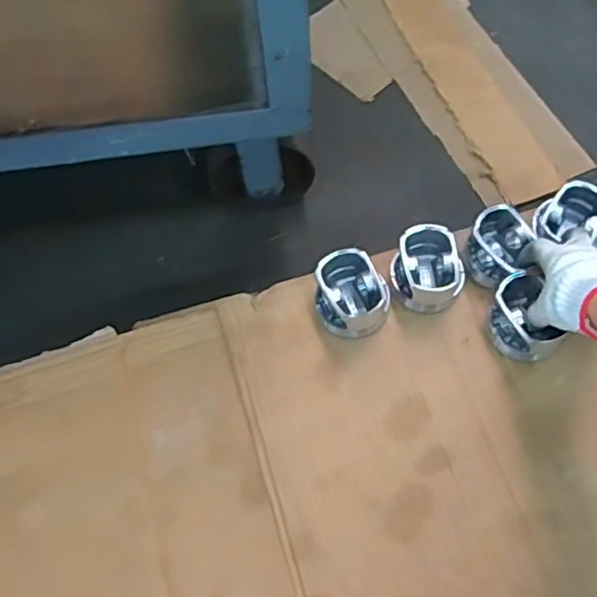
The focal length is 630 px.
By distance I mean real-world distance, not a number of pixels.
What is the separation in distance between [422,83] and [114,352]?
23.83 inches

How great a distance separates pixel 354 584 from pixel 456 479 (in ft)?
0.418

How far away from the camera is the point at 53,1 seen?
641 mm

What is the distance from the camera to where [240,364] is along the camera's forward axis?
0.620 meters

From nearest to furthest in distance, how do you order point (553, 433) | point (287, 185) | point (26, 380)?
point (553, 433), point (26, 380), point (287, 185)

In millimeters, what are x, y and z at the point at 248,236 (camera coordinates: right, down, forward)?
(-63, -80, 815)

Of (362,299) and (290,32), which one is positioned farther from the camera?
(362,299)

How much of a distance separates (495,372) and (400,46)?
0.591 m

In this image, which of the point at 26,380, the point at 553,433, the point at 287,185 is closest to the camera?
the point at 553,433

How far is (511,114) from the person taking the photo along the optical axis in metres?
0.881

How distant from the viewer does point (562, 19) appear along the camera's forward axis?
1002mm

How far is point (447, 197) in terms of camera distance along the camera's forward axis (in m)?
0.851

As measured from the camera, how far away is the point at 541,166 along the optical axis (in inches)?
32.98

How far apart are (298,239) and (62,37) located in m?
0.355

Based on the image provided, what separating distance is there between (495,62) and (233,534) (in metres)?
0.769

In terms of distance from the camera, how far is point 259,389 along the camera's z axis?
609 millimetres

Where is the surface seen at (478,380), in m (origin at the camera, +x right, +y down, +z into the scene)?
(0.176, 0.079, 0.599)

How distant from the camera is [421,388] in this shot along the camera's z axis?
601mm

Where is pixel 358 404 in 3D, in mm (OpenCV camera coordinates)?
(59, 102, 600)

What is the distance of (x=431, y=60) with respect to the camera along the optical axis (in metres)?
0.940

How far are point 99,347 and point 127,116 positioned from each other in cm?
22.9

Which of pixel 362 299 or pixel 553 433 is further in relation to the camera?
pixel 362 299

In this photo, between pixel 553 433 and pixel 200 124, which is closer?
pixel 553 433
